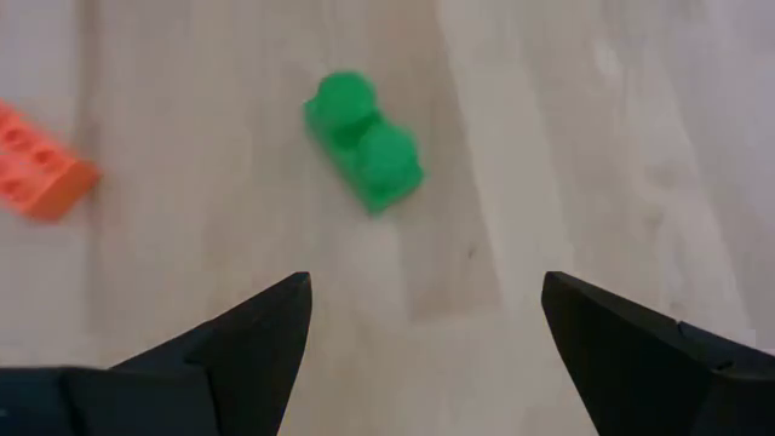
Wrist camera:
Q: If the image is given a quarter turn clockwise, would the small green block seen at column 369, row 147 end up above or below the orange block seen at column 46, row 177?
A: below
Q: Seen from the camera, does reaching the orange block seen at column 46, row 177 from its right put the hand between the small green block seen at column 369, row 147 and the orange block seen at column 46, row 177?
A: yes
